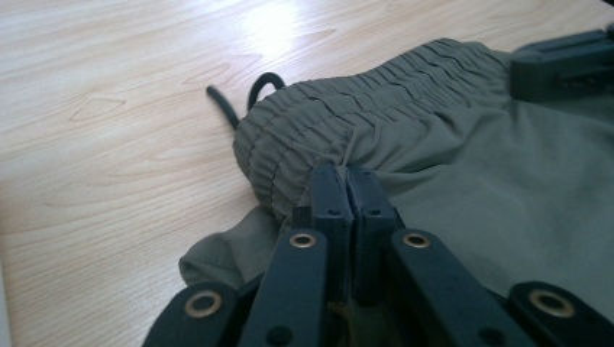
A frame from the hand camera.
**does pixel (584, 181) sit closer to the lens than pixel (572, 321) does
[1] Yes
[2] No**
2

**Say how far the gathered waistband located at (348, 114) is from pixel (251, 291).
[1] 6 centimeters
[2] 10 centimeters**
2

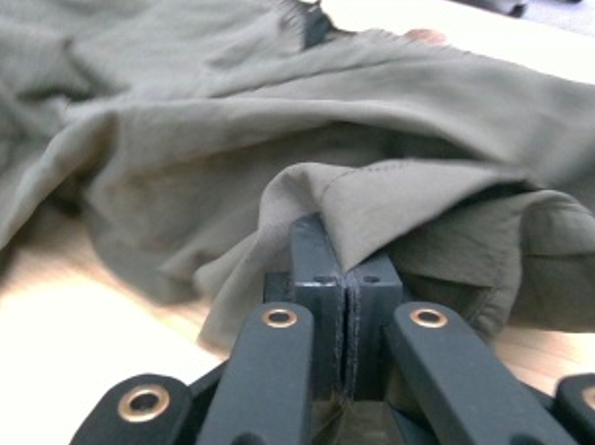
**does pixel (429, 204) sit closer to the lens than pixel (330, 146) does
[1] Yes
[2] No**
1

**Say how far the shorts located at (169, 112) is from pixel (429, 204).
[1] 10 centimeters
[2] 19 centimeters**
1

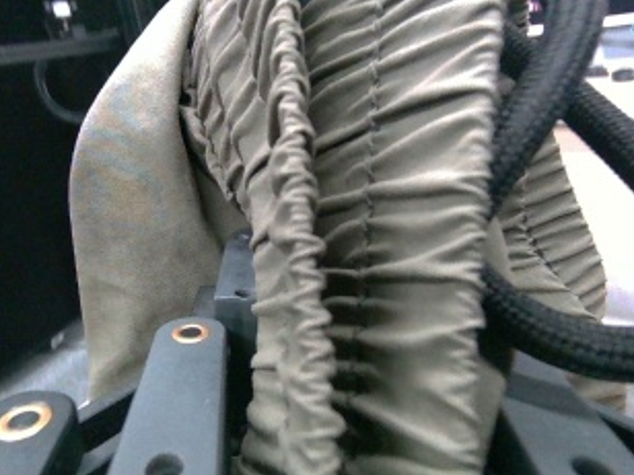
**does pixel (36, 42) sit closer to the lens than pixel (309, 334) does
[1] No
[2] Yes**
1

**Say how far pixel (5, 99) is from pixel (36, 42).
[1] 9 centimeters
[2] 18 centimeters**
2

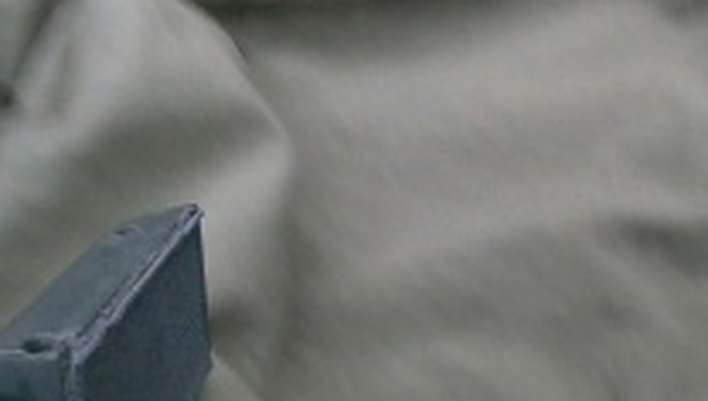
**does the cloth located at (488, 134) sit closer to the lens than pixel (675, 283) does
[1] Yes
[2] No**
2

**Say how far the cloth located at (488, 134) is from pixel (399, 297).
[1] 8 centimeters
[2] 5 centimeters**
2

